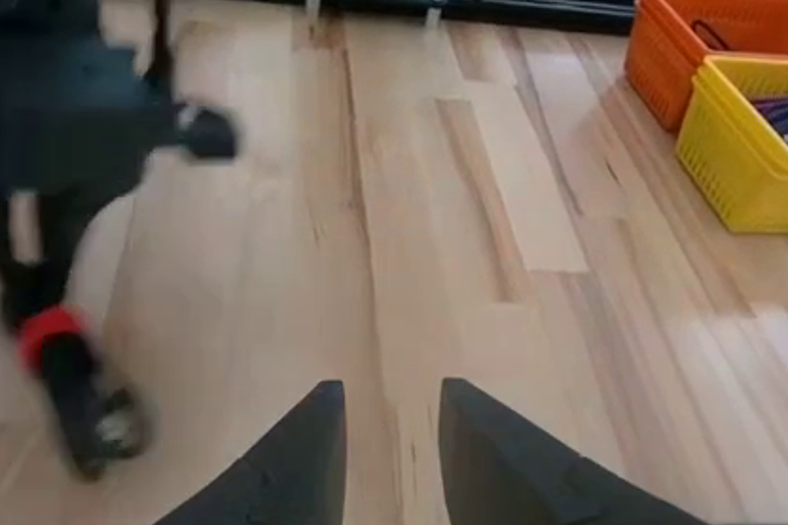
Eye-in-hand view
The approach-axis offset between the TCP and the yellow basket located at 775,190 is 27.3 centimeters.
In the left-right direction, the red strap is displaced from the claw by 13.2 centimeters left.
The side offset from the fingertips to the yellow basket located at 775,190 works out to 25.3 centimeters right.
The forward distance from the fingertips along the tool axis to the red strap is 14.2 centimeters.
